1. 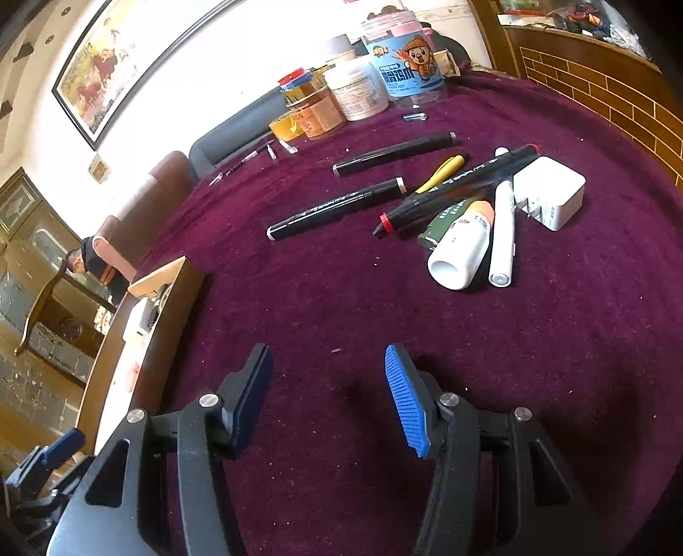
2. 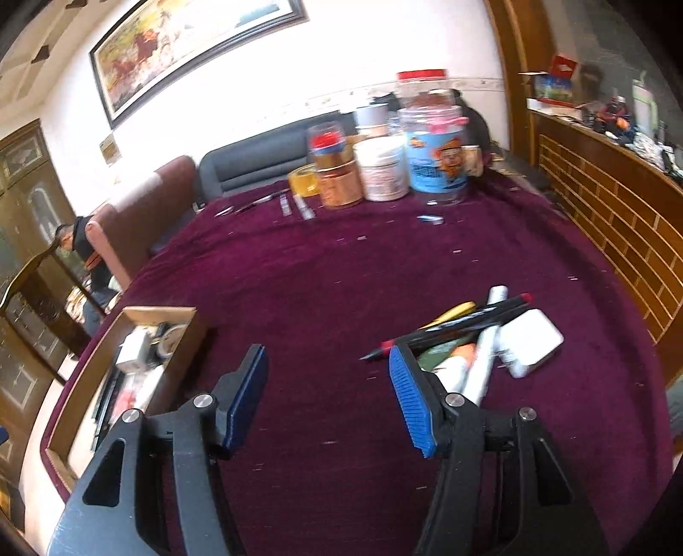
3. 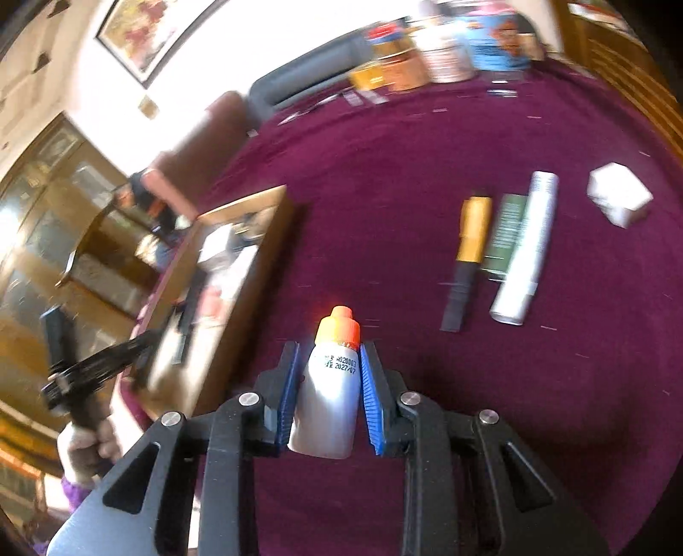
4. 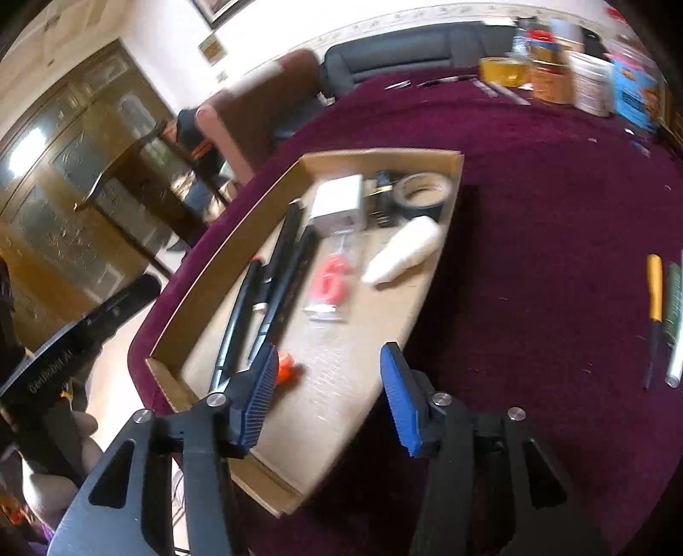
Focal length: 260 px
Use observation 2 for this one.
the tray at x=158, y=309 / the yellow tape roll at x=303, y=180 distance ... 0.405 m
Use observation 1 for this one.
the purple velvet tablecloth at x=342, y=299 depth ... 0.181 m
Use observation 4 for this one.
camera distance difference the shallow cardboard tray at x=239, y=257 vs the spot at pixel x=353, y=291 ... 0.076 m
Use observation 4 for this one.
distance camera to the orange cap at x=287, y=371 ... 0.178 m
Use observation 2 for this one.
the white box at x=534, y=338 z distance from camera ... 0.168 m
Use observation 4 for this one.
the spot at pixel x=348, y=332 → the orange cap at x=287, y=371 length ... 0.052 m
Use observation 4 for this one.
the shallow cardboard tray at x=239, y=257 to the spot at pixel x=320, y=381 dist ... 0.170 m
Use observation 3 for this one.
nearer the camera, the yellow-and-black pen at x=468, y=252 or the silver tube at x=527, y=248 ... the silver tube
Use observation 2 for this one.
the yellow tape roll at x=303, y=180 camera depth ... 0.560 m
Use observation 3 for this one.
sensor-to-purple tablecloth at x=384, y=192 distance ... 0.262 m
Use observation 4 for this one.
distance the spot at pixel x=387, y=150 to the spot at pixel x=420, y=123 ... 0.150 m
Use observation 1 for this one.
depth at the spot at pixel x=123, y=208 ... 1.121 m
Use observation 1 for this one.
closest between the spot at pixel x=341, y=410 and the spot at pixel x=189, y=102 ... the spot at pixel x=341, y=410
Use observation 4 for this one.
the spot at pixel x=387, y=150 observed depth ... 0.240 m
